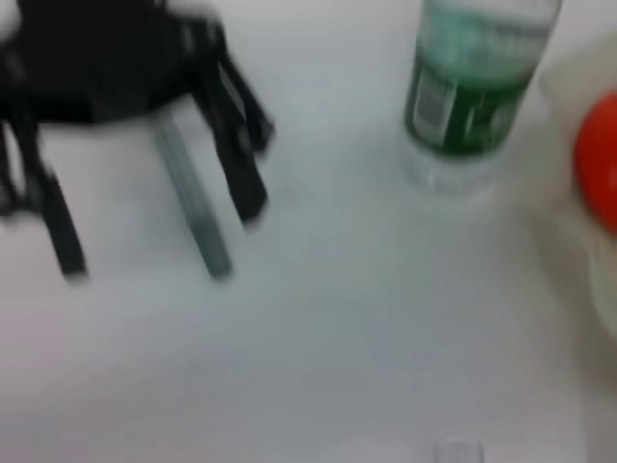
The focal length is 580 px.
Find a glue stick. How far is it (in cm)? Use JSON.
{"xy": [198, 217], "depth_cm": 32.2}
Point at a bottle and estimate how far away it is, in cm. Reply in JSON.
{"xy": [472, 87], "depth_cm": 27.2}
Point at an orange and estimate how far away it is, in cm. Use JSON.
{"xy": [600, 159], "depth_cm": 30.0}
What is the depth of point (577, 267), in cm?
31.4
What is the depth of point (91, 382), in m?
0.283
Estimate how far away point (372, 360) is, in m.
0.288
